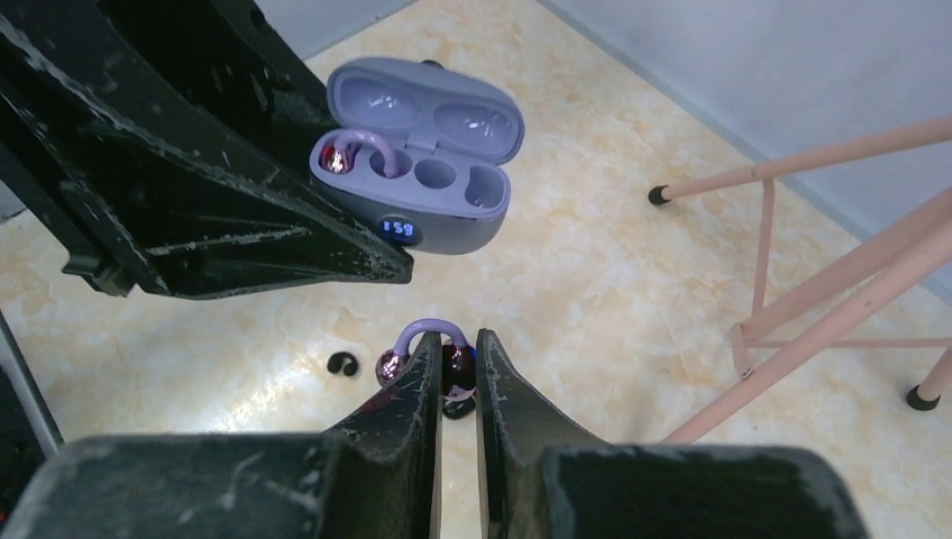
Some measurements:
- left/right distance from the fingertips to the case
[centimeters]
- Left by 0.5 cm
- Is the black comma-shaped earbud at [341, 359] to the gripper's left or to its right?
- Left
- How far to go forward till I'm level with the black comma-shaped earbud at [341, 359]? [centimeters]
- 14.1 cm
